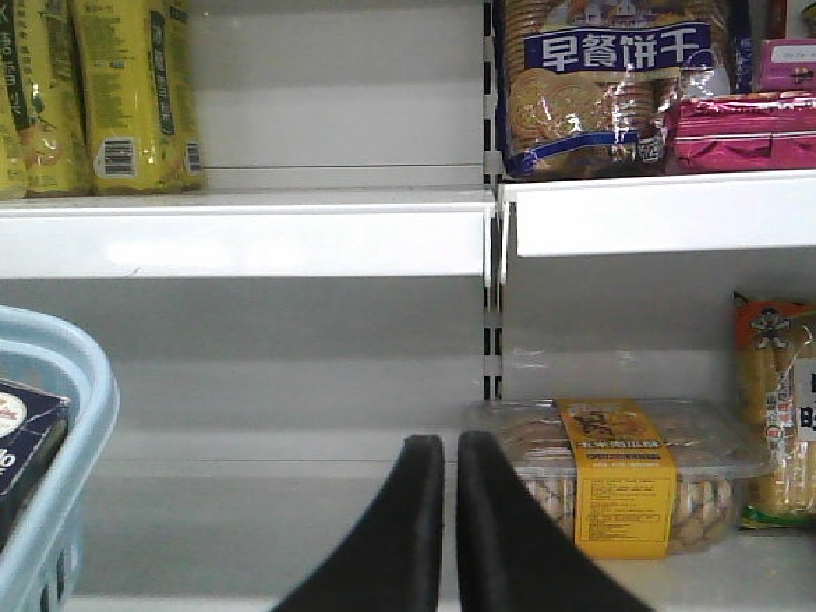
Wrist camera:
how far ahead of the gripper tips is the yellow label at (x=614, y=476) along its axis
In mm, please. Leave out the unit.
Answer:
326
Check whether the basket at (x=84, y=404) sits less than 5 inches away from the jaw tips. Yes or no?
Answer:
no
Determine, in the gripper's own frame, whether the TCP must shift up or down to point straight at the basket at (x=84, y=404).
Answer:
down
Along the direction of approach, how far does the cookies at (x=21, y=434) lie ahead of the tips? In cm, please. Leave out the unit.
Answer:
13.2
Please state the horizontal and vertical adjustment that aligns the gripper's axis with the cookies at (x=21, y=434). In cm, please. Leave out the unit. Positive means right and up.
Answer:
[-15.9, -6.8]
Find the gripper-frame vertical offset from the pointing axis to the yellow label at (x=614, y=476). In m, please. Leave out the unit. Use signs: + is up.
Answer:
-0.223
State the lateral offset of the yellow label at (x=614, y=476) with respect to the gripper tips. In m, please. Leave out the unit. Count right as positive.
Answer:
0.127
